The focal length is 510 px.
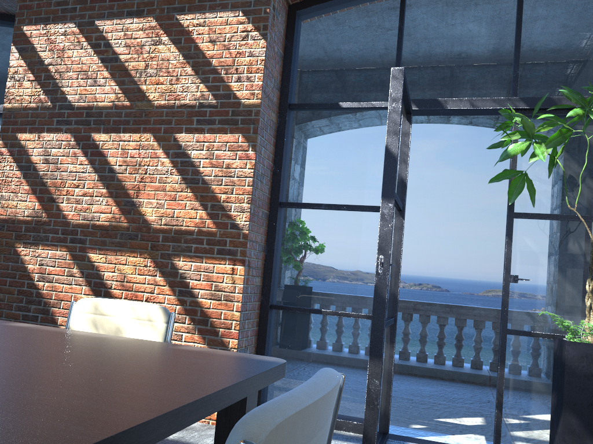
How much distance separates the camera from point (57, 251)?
4.21 metres

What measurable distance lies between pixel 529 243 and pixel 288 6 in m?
2.69

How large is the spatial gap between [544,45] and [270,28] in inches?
79.6

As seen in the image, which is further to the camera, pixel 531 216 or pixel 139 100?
pixel 139 100

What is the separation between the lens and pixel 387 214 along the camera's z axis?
3117 mm

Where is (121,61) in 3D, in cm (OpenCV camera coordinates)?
(-143, -149, 421)

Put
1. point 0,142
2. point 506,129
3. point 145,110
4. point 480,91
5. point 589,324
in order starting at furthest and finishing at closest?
point 0,142
point 145,110
point 480,91
point 506,129
point 589,324

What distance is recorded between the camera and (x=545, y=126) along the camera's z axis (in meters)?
3.46

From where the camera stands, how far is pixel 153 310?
2.30 m

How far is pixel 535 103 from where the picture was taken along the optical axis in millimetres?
3647

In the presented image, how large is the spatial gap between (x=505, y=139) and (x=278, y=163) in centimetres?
171

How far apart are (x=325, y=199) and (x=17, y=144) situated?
2.72 meters

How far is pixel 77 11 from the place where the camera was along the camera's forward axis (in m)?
4.39

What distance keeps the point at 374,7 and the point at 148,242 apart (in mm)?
2608

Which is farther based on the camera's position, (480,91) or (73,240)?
(73,240)

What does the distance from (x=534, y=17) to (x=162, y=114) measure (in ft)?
9.51

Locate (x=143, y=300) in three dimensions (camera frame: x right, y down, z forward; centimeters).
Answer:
(-117, 45, 394)

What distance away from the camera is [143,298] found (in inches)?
155

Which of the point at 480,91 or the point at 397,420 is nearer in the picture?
the point at 480,91

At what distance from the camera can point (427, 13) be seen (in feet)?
13.2

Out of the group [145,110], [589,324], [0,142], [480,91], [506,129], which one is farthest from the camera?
[0,142]

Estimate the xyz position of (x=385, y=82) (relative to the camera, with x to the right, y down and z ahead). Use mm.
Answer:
(703, -1263, 4055)

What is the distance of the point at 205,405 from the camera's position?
1160 millimetres
